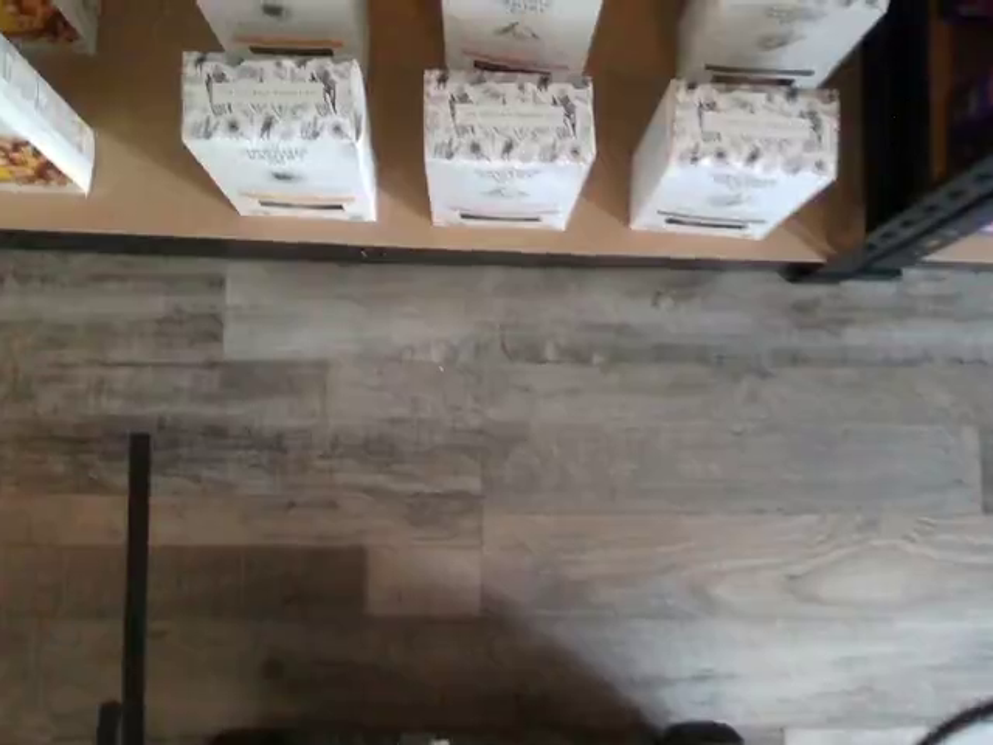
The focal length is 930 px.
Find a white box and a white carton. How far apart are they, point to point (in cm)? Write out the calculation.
White box: pixel (276, 128), depth ≈ 65.5 cm
White carton: pixel (508, 135), depth ≈ 66.3 cm
Gap in the image plane ≈ 16.1 cm
Depth gap = 66.3 - 65.5 = 0.8 cm
Straight-line distance = sqrt(gap in the image plane^2 + depth gap^2) = sqrt(16.1^2 + 0.8^2) = 16.1 cm
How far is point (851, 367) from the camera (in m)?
0.922
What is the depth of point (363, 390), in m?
0.892
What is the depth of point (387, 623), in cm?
86.7
